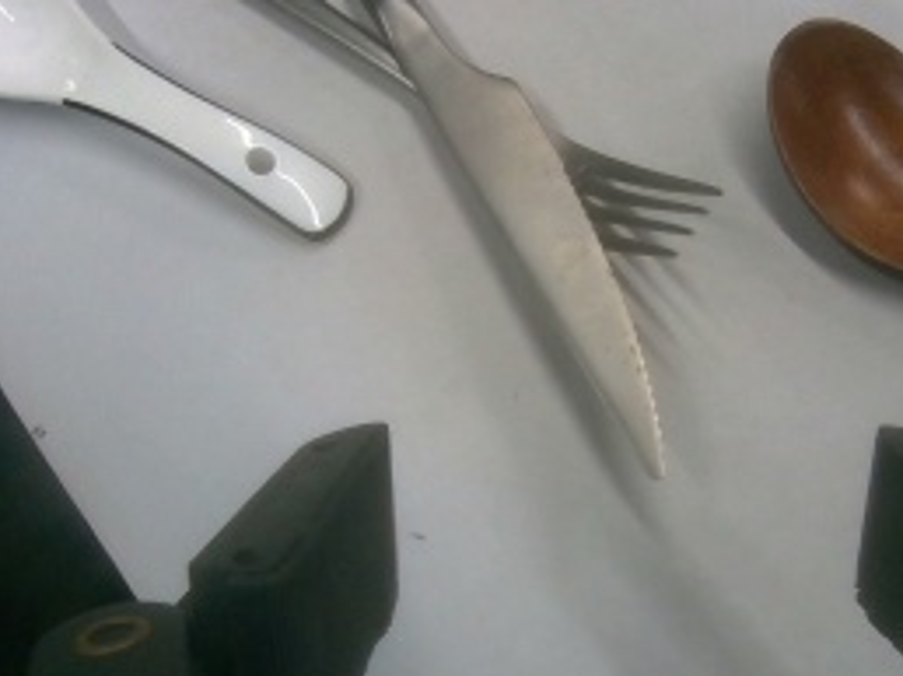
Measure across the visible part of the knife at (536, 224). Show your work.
Real span ≈ 1.6 cm
Edge pixels: (513, 239), (579, 200)
Apparent span = √((579 − 513)² + (239 − 200)²) = 77 px
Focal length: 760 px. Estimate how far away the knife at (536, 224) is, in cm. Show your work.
Distance from the camera = focal length × real span / apparent span = 760 × 1.6 / 77 = 15.8 cm
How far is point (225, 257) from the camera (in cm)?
17.8
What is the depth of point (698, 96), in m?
0.184
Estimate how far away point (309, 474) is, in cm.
8.5
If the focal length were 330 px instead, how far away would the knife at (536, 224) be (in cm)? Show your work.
Distance from the camera = focal length × real span / apparent span = 330 × 1.6 / 77 = 6.9 cm
